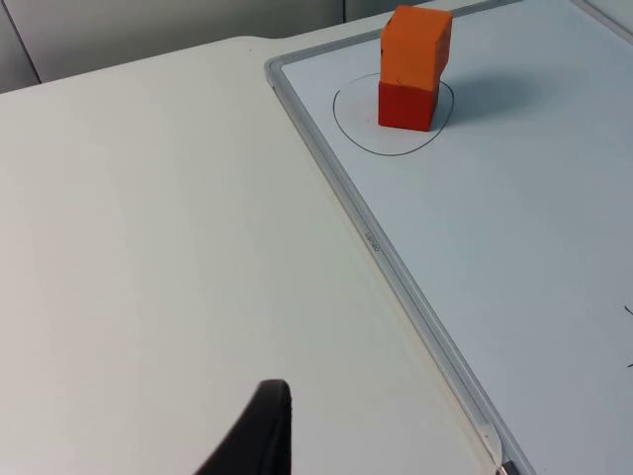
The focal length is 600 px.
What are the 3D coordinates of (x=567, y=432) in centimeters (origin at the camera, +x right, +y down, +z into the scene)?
(15.7, 11.7, 38.9)

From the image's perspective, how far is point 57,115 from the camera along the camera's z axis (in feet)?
2.147

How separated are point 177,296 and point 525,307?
268 millimetres

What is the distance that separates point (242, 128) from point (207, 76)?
0.108 m

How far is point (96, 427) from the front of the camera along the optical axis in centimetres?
41.4

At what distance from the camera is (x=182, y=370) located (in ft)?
1.440

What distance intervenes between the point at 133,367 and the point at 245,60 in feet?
1.321

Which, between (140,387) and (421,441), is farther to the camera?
(140,387)

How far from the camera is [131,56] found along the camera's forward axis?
0.771m

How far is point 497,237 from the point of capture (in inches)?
19.59

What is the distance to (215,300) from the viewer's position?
1.570 feet

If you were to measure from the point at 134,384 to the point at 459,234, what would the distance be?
278mm

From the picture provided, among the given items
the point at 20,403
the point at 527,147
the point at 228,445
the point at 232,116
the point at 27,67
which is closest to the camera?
the point at 228,445

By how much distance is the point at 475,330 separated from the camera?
44.2cm

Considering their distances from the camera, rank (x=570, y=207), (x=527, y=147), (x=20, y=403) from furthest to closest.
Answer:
(x=527, y=147)
(x=570, y=207)
(x=20, y=403)

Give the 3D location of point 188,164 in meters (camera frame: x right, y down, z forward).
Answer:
(-0.127, -0.081, 0.588)

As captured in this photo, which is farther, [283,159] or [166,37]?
[166,37]

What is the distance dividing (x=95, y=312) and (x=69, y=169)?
0.184m

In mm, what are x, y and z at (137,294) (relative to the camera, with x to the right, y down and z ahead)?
(-146, 37, 487)

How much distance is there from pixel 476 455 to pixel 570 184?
10.42 inches

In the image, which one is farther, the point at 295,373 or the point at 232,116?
the point at 232,116

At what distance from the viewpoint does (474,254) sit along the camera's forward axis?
1.597 ft

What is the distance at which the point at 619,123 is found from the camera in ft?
1.904
